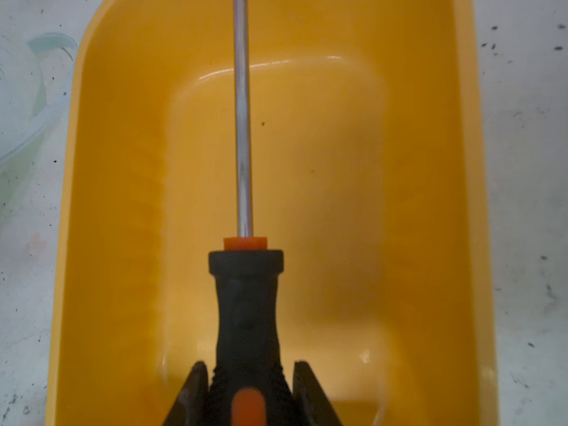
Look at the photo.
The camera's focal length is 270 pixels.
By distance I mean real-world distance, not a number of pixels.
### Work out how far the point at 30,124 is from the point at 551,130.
approx. 0.340m

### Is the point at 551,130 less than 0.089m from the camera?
no

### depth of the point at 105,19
approx. 0.118m

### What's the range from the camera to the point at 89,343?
approx. 0.117m

